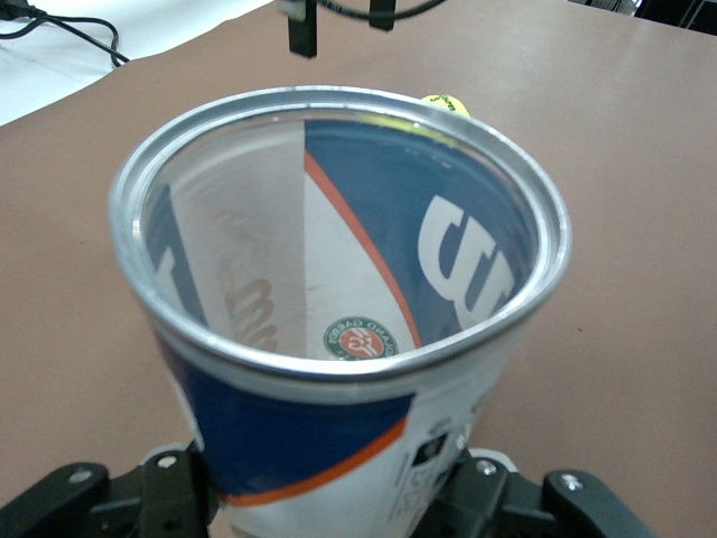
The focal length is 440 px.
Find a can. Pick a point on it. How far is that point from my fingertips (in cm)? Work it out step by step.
Where the fingertips would meet: pixel (334, 438), depth ≈ 16.4 cm
Can: pixel (340, 254), depth ≈ 15.7 cm
Ahead = object depth - fingertip depth = 15.7 - 16.4 = -0.7 cm
Right of the fingertips ≈ 0.2 cm
Down from the fingertips ≈ -6.9 cm
Straight-line distance = sqrt(ahead^2 + right^2 + down^2) = sqrt((-0.7)^2 + 0.2^2 + (-6.9)^2) = 6.9 cm
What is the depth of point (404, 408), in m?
0.074
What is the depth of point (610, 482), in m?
0.250
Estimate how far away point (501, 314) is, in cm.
8.1
